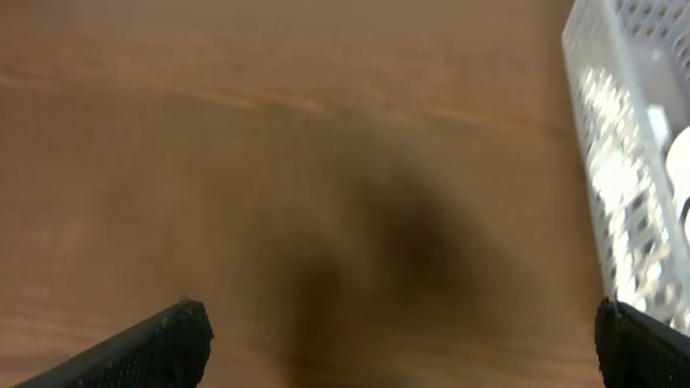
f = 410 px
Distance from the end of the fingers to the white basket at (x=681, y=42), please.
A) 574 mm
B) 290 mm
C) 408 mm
C) 408 mm
